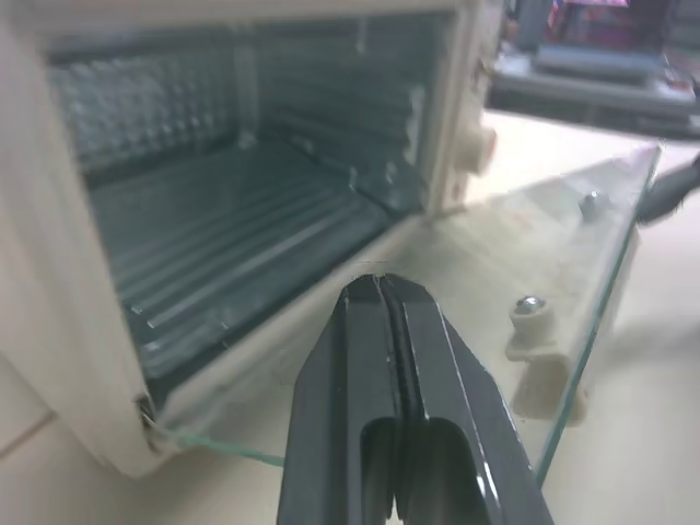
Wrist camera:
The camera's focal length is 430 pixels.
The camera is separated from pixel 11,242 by 113 mm.
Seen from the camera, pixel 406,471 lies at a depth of 63 mm.
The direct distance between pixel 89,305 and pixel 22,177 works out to 39 mm.
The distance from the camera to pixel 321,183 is 354 mm.
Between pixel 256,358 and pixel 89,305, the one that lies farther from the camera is pixel 256,358.
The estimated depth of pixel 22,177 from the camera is 108 mm.
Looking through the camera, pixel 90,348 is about 131 mm away.
